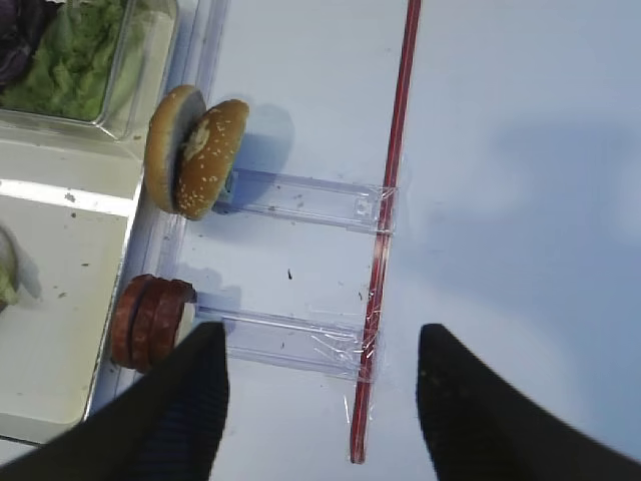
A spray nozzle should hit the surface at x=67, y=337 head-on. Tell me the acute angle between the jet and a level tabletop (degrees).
90°.
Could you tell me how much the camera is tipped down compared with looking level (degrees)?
81°.
